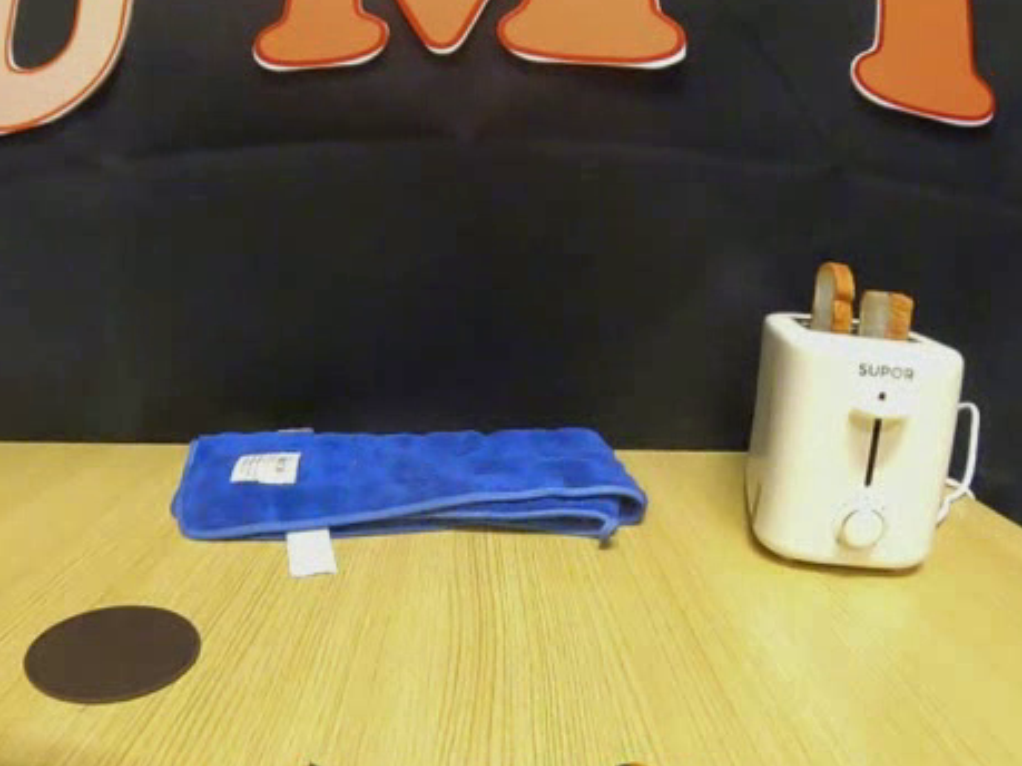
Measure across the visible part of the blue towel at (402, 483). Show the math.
Real span ~ 34.9 cm
Endpoints: (181, 483), (633, 483)
Span in the image = 633 - 181 = 452 px
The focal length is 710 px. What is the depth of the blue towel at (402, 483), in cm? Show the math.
Distance = focal length * real span / span in the image = 710 * 34.9 / 452 = 54.8 cm
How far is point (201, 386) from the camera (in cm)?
65.4
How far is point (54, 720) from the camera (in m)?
0.271
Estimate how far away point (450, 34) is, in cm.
50.0
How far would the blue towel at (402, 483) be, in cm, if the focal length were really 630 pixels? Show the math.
Distance = focal length * real span / span in the image = 630 * 34.9 / 452 = 48.6 cm
